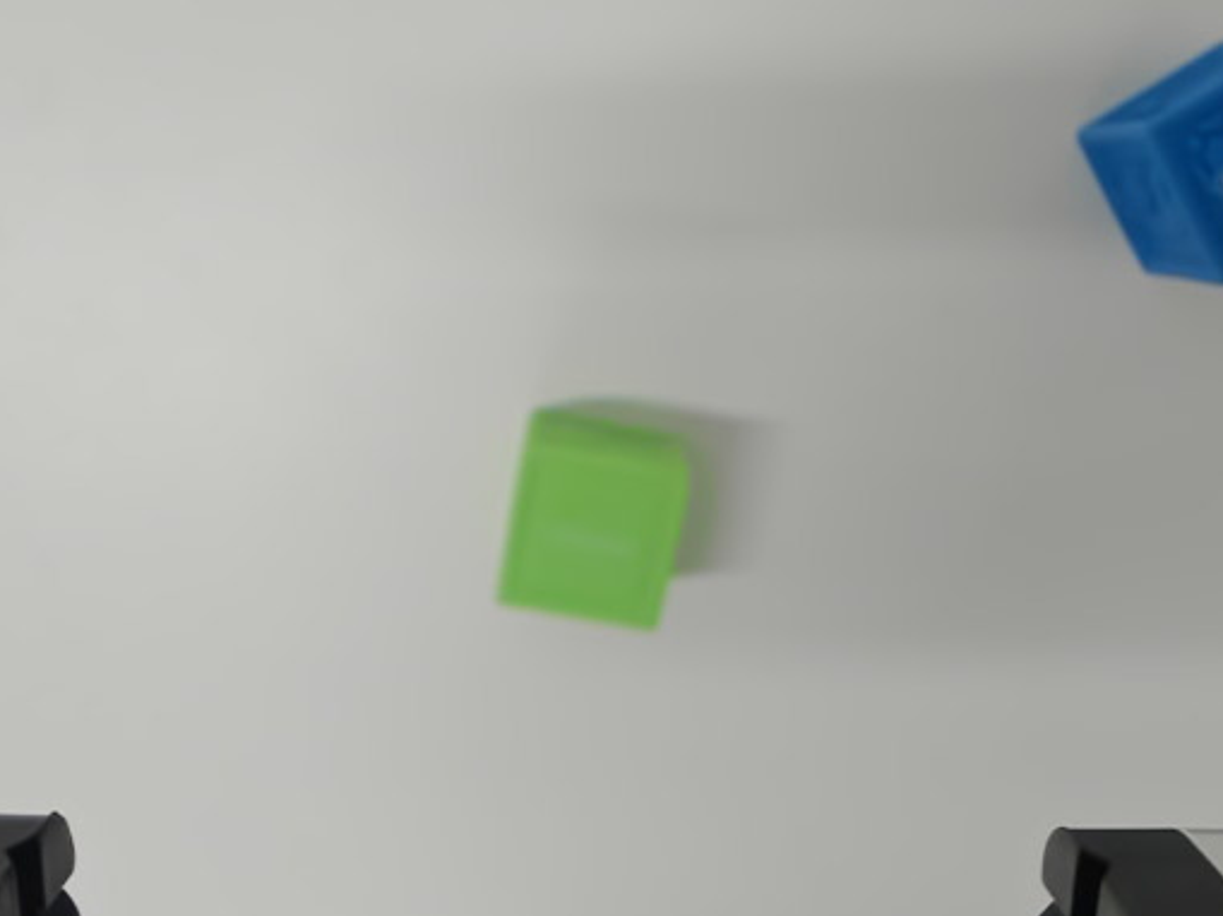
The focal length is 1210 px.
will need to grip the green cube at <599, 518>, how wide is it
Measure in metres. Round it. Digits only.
0.05

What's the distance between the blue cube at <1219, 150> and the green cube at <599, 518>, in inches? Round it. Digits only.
8

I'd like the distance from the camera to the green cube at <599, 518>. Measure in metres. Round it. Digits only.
0.38

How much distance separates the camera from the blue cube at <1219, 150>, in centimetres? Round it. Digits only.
35

